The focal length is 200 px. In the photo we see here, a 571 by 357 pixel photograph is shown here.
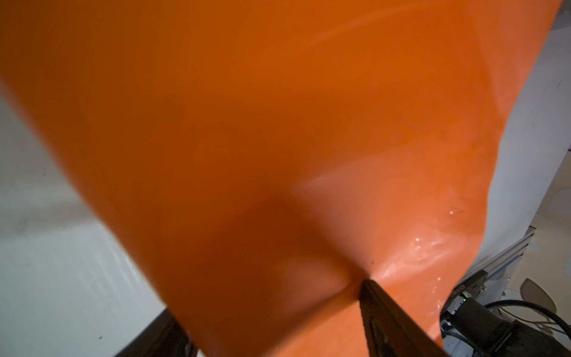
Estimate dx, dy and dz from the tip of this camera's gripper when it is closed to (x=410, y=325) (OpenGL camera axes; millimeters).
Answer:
(43, 5, 28)

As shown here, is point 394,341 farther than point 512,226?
No

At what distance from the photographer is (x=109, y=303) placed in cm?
12.4

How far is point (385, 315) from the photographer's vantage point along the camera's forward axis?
73 millimetres

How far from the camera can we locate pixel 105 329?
128 mm

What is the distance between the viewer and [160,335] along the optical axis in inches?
2.47

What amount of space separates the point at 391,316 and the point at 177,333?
77 mm

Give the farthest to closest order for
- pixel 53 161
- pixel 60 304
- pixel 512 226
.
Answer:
pixel 512 226, pixel 60 304, pixel 53 161

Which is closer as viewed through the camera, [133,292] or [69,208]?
[69,208]

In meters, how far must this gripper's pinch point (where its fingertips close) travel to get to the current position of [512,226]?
0.543

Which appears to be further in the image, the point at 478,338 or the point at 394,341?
the point at 478,338

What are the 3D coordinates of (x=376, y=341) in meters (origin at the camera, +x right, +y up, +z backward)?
(0.037, -0.063, -0.081)

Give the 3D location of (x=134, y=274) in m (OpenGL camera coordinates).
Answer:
(-0.094, -0.057, -0.124)

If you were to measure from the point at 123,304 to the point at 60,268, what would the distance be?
0.133 feet

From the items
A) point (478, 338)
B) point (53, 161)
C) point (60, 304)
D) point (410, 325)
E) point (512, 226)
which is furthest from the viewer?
point (512, 226)

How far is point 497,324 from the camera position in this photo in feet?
1.097

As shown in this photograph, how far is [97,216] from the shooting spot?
0.104m

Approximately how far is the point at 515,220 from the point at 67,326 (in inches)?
25.38

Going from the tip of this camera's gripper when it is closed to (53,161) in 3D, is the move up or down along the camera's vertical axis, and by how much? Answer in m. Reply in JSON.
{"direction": "up", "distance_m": 0.058}

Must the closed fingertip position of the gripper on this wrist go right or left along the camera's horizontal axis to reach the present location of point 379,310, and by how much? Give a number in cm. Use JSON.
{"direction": "right", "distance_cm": 3.7}

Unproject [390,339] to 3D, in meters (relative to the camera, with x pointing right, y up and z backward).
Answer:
(0.038, -0.055, -0.072)

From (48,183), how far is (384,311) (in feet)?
0.512

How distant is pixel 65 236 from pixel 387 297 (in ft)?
0.518

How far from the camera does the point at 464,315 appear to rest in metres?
0.360

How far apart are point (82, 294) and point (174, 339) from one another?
3.62 inches

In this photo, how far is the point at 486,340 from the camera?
1.088 ft

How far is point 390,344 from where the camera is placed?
0.072 meters
